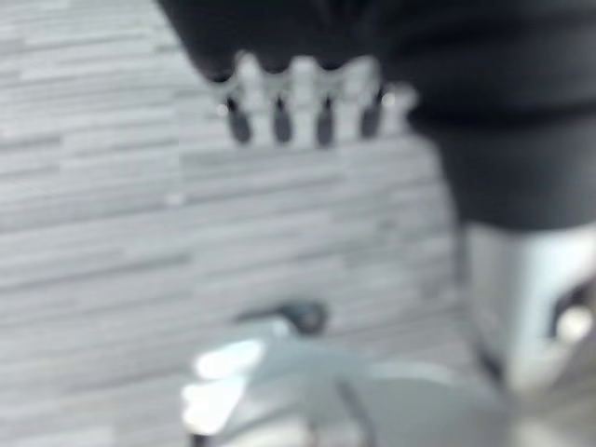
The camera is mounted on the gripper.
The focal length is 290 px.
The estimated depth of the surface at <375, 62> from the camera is seven centimetres.
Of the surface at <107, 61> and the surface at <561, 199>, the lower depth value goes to the surface at <561, 199>.
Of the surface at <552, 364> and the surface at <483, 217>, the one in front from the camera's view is the surface at <483, 217>.
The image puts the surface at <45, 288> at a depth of forty-eight centimetres.
